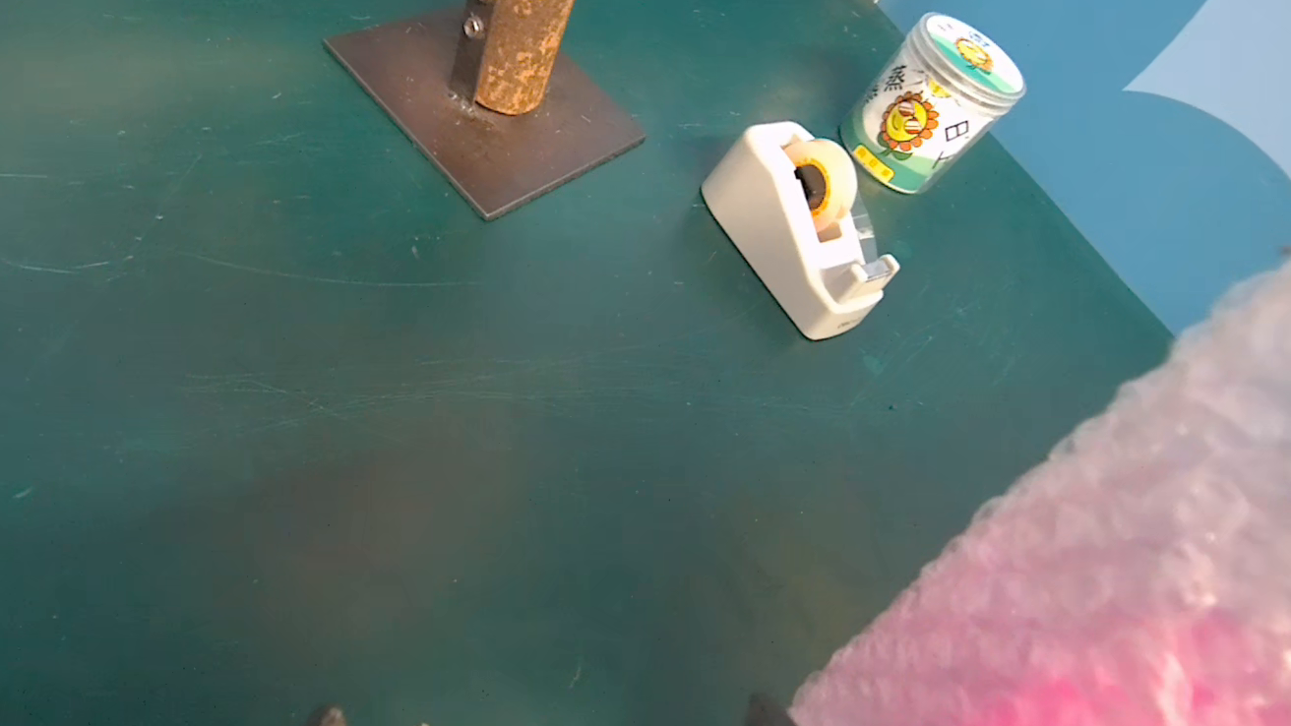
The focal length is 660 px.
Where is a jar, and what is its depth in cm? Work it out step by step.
Location: (949, 85)
Edge pixels: (888, 65), (969, 146)
Apparent span = sqrt((969 - 888)^2 + (146 - 65)^2) = 115 px
Real span ≈ 7.1 cm
Distance from the camera = focal length * real span / apparent span = 660 * 7.1 / 115 = 40.7 cm
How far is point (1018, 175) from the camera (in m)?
0.529
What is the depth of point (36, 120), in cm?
27.7
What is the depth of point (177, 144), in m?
0.292
